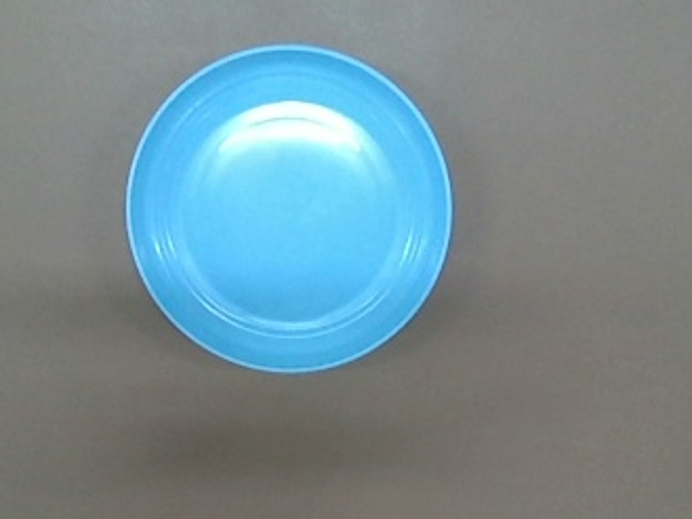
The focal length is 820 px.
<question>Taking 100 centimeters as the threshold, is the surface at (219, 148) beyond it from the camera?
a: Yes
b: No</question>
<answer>b</answer>
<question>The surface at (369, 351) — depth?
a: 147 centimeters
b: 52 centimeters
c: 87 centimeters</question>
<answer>b</answer>
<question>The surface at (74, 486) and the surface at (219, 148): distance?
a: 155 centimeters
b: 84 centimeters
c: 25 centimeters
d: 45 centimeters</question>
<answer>c</answer>
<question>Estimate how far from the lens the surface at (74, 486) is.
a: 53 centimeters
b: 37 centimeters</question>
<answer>a</answer>
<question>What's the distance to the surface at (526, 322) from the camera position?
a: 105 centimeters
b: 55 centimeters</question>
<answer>b</answer>
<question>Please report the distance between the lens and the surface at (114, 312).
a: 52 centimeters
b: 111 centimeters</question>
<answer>a</answer>
